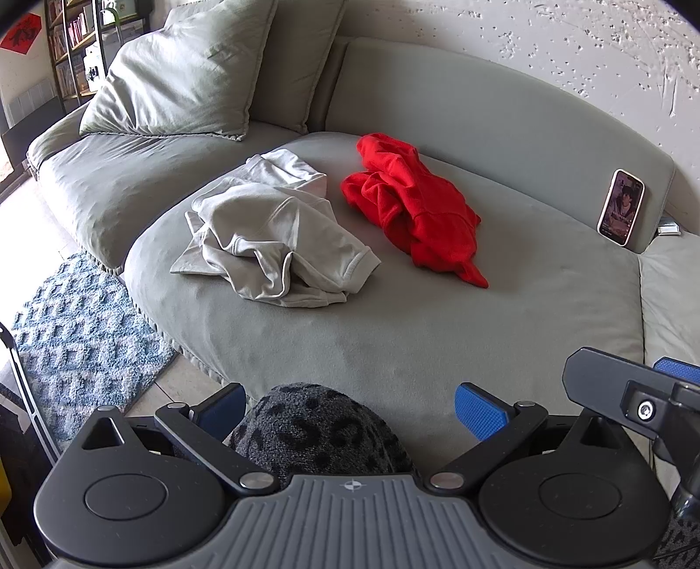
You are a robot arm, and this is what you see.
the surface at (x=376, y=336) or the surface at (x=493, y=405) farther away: the surface at (x=376, y=336)
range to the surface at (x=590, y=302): 40.7 centimeters
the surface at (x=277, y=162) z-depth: 56.8 centimeters
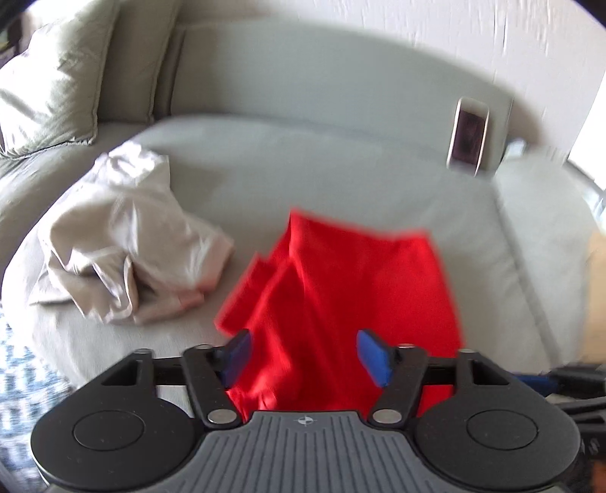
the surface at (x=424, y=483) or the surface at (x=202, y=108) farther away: the surface at (x=202, y=108)
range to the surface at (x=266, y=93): 56.8 centimeters
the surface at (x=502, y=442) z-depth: 4.3 centimeters
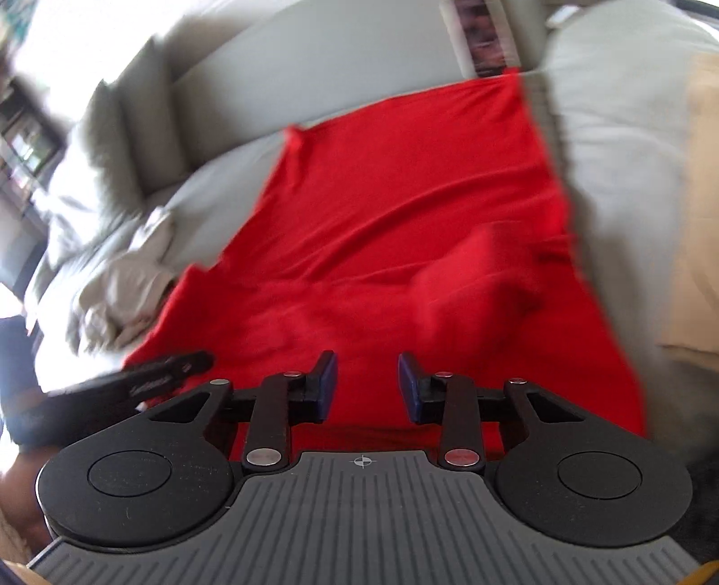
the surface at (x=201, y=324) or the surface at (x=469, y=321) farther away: the surface at (x=201, y=324)
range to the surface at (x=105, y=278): 36.6 centimeters
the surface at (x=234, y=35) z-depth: 57.0 centimeters
